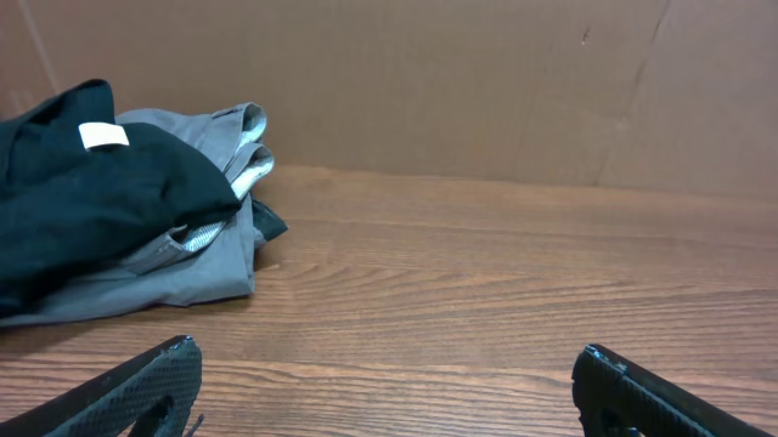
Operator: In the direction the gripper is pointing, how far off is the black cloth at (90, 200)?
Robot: Approx. 0.189 m.
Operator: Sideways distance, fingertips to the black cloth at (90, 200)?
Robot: Should be 0.217 m to the left.
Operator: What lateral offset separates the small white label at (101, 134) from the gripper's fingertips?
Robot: Probably 0.262 m to the left.
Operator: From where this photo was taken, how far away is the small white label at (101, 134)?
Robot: Its depth is about 0.354 m.
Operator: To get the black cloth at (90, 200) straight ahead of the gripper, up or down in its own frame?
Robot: The gripper should go down.
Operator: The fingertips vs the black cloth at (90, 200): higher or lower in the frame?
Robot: The fingertips are lower in the frame.
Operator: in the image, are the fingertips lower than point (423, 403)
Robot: No.
